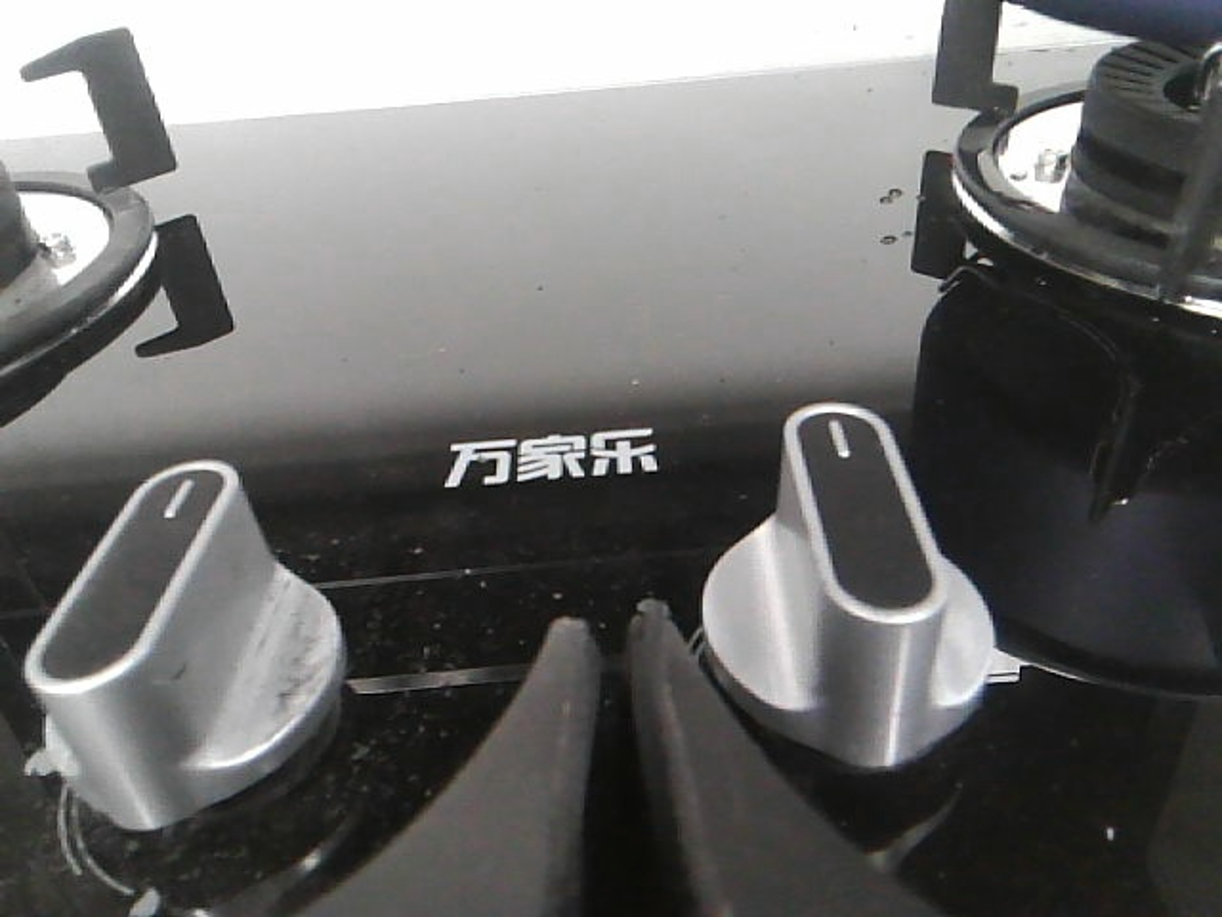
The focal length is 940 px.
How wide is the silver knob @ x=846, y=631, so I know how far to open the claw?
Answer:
1.5 inches
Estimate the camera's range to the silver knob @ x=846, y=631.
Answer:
4.7 inches
